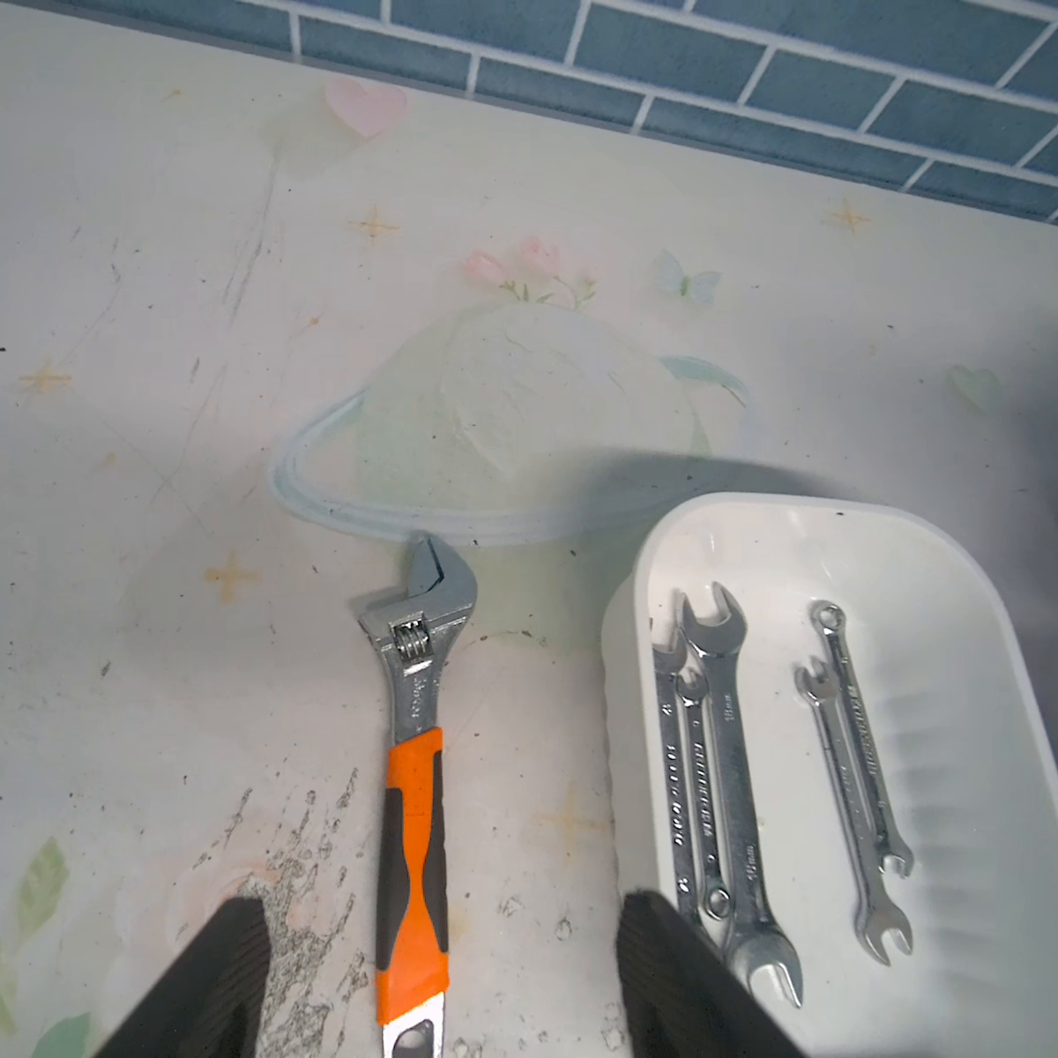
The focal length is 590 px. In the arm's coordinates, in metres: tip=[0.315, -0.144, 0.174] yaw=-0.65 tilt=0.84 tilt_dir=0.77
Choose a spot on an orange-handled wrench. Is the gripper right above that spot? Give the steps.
Orange-handled wrench: at (413, 823)
Spot straight below the gripper: (378, 838)
Offset right in the picture ≈ 0.014 m
Offset up in the picture ≈ 0.005 m
Picture right, in the arm's axes = (cos(yaw), sin(yaw)) = (cos(-0.65), sin(-0.65)) = (0.796, -0.605)
Picture up, in the arm's axes = (-sin(yaw), cos(yaw)) = (0.605, 0.796)
Move = offset right × picture right + offset up × picture up = 0.014 × (0.796, -0.605) + 0.005 × (0.605, 0.796) = (0.014, -0.004) m
Target = tip + move = (0.315, -0.144) + (0.014, -0.004) = (0.329, -0.148) m
Length of the move = √(0.014² + (-0.004)²) = 0.015 m
Lined up (within 0.02 m)? 0.015 < 0.02, so yes
